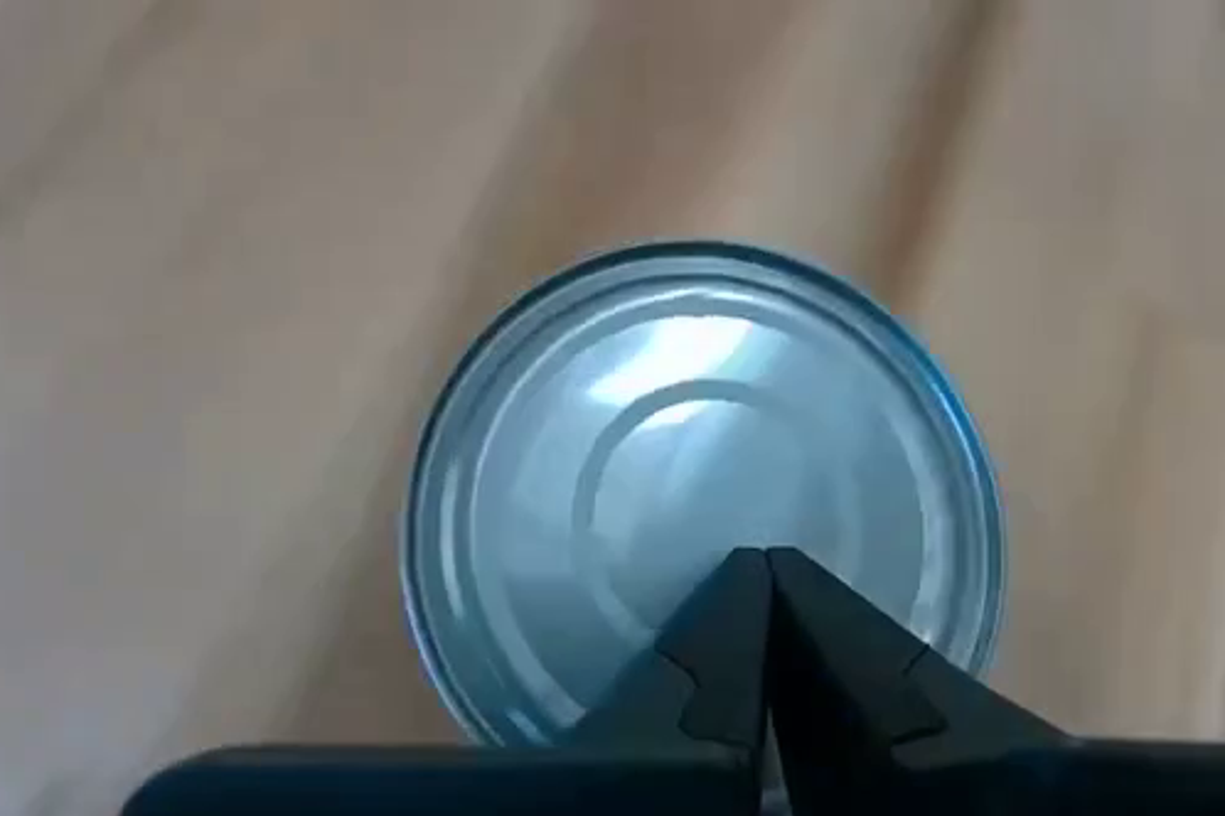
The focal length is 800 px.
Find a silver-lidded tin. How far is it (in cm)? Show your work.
Location: (697, 409)
Endpoints: (405, 526), (975, 429)
Size in pixels = √((975 - 405)² + (526 - 429)²) = 578 px
Physical size ≈ 8.9 cm
Depth = focal length × physical size / size in pixels = 800 × 8.9 / 578 = 12.3 cm
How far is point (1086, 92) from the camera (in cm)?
18.9
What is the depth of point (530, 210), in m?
0.15
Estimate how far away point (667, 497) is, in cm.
12.2
